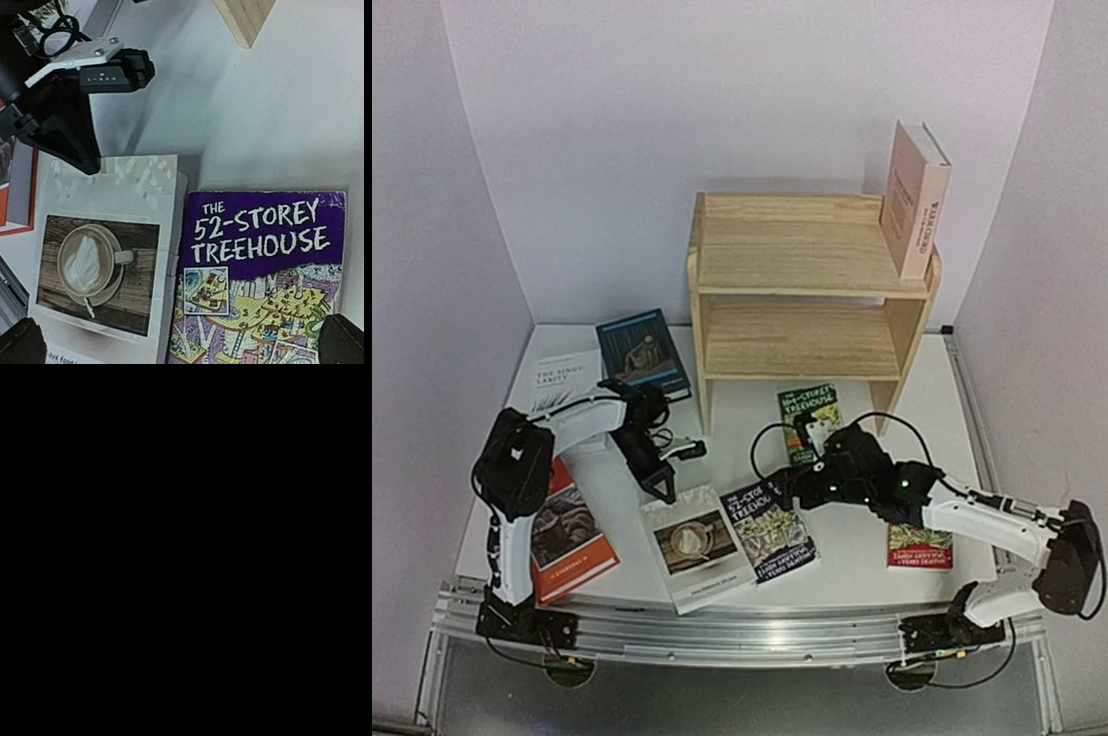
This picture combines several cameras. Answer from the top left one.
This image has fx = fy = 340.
Are my finger tips less than 0.5 m off from the book at (98, 269)? Format: JSON
Answer:
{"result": true}
